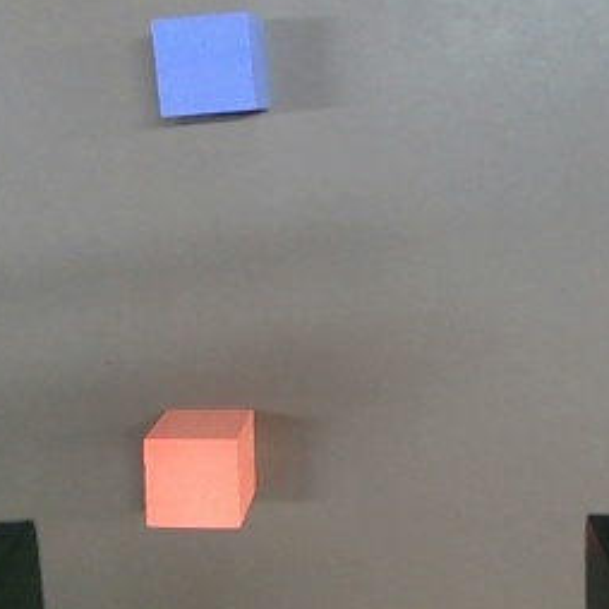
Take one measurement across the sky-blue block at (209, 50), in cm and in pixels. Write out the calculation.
Real span ≈ 6.1 cm
Edges: (207, 14), (215, 114)
Apparent span = √((215 - 207)² + (114 - 14)²) = 100 px
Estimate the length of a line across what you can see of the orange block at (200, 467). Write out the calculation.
Real span ≈ 7.6 cm
Edges: (200, 411), (200, 526)
Apparent span = 526 - 411 = 115 px
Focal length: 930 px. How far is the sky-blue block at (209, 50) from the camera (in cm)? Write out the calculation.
Depth = focal length × real span / apparent span = 930 × 6.1 / 100 = 56.7 cm
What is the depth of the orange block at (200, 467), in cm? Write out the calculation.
Depth = focal length × real span / apparent span = 930 × 7.6 / 115 = 61.5 cm
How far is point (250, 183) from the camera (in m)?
0.63
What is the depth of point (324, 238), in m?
0.64
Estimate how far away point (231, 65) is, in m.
0.56
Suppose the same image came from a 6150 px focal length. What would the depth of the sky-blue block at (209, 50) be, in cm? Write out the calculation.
Depth = focal length × real span / apparent span = 6150 × 6.1 / 100 = 375.1 cm
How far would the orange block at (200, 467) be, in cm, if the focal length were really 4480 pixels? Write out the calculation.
Depth = focal length × real span / apparent span = 4480 × 7.6 / 115 = 296.1 cm
